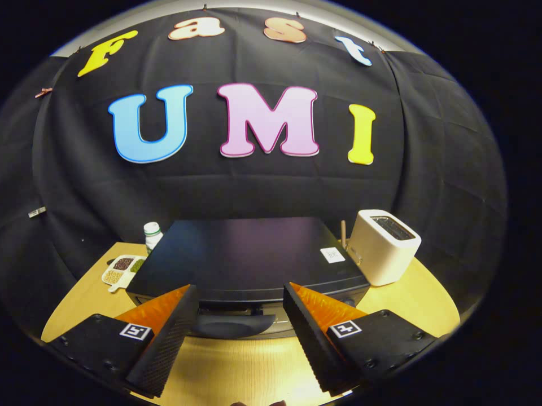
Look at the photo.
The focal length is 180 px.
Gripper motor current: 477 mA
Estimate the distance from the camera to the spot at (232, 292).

192 millimetres

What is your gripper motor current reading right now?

477 mA.

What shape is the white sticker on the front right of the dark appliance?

It is roughly square.

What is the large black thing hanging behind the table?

It is a black cloth backdrop.

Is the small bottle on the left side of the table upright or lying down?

Upright.

